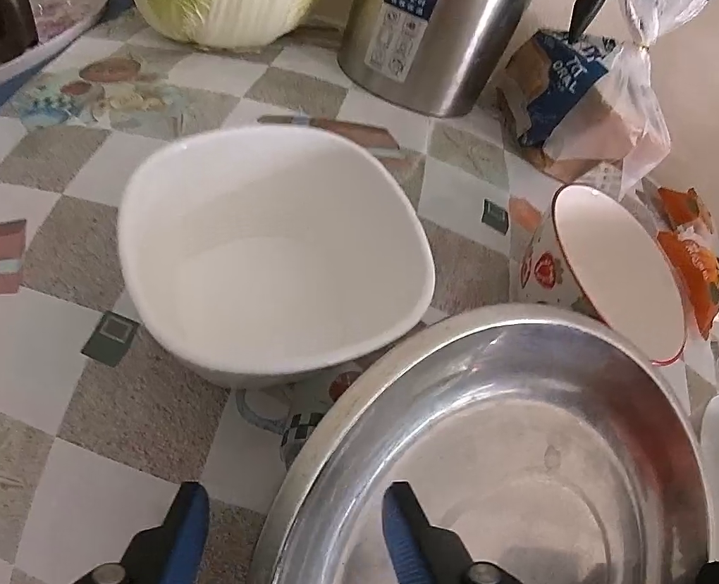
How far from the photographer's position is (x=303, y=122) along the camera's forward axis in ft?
0.93

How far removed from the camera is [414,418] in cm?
15.0

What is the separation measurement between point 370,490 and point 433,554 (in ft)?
0.20

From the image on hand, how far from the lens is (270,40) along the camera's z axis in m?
0.31

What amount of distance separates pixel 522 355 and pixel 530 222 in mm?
167

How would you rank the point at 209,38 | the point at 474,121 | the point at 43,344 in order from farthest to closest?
1. the point at 474,121
2. the point at 209,38
3. the point at 43,344

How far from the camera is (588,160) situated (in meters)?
0.31

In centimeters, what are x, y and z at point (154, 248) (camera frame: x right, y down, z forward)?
(-7.8, -2.0, 15.6)

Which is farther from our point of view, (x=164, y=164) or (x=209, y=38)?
(x=209, y=38)

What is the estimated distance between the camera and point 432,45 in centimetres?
28.5

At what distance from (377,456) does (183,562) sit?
78 mm

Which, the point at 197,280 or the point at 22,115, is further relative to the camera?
the point at 22,115

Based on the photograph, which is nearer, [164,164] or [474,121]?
[164,164]

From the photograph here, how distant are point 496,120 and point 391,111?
0.374ft

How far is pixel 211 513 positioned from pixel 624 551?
0.665 ft

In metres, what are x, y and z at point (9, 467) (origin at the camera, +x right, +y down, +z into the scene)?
(-0.148, 0.068, 0.128)

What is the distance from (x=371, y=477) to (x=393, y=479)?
0.035ft

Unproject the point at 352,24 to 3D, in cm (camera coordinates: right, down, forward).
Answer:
(0.4, -22.5, 31.1)

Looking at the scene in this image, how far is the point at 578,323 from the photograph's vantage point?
167 mm

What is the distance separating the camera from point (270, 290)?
0.683 feet

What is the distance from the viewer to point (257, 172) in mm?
186

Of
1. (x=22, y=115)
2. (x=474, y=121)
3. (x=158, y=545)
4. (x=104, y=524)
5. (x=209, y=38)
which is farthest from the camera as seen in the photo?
(x=474, y=121)

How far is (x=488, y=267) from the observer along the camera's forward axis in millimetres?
261
